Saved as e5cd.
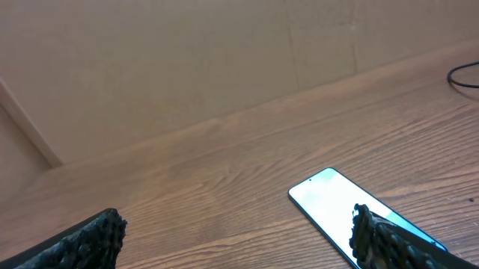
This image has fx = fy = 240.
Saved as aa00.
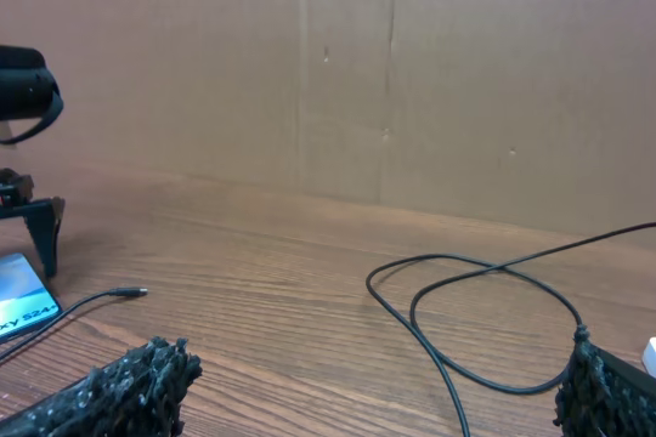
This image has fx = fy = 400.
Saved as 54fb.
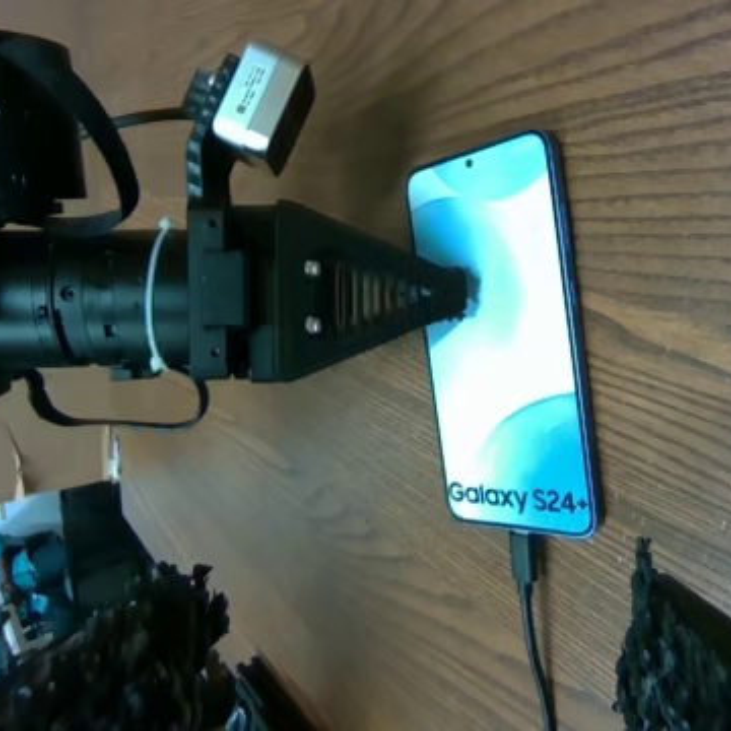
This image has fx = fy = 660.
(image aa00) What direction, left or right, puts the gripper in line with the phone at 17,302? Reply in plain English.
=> The lateral correction needed for the phone at 17,302 is to the left.
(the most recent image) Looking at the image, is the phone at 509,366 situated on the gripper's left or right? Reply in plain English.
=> To bring the tool in line with the phone at 509,366, nudge it right.
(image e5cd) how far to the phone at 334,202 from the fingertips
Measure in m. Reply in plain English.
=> The phone at 334,202 lies roughly 0.229 m from the fingertips.
